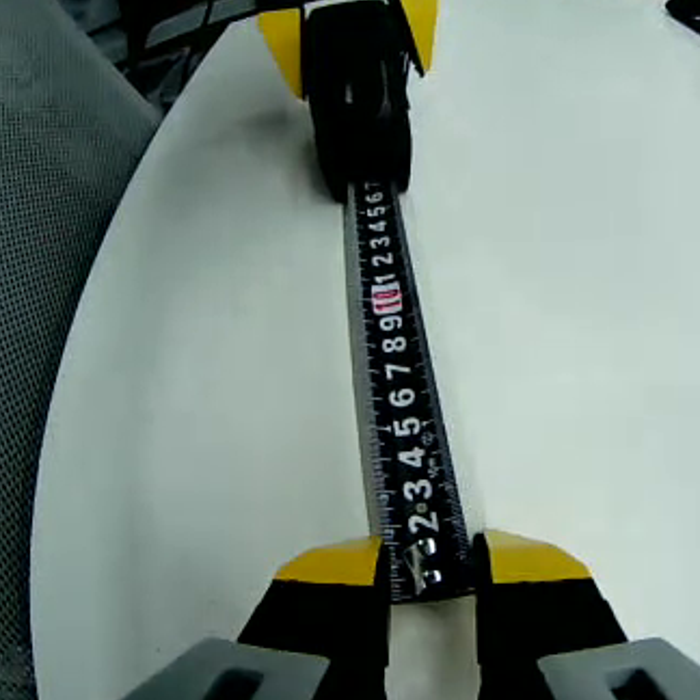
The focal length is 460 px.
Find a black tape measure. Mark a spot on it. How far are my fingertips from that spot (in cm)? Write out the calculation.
Where the fingertips would meet: pixel (433, 533), depth ≈ 12.5 cm
Black tape measure: pixel (418, 515), depth ≈ 12.1 cm
Forward = object depth - fingertip depth = 12.1 - 12.5 = -0.4 cm
Right of the fingertips ≈ -0.4 cm
Down from the fingertips ≈ -0.8 cm
Distance = √(forward² + right² + down²) = √((-0.4)² + (-0.4)² + (-0.8)²) = 1.0 cm
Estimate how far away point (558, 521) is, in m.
0.12
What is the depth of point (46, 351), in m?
0.19
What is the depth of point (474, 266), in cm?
18.5
